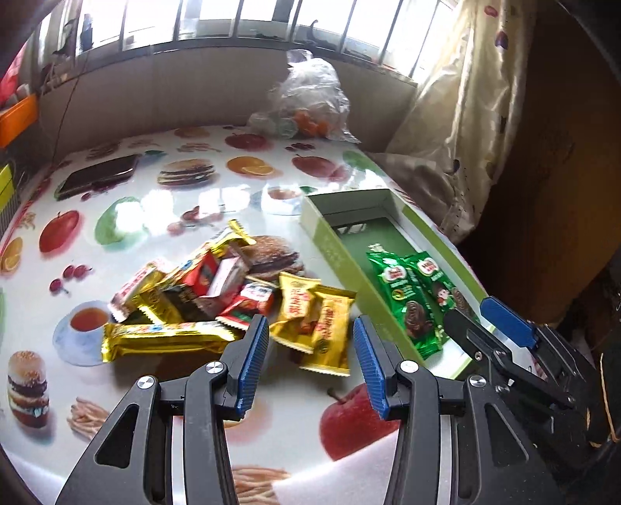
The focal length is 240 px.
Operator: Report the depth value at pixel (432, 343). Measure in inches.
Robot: 8.1 inches.
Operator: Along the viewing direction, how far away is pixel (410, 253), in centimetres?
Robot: 30.0 centimetres.
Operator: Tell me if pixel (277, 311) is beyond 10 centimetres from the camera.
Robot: Yes.
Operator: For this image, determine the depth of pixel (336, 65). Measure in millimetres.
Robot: 497 millimetres.
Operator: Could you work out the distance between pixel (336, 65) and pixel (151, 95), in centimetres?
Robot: 47.3 centimetres.
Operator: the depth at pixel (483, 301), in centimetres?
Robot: 15.7 centimetres.
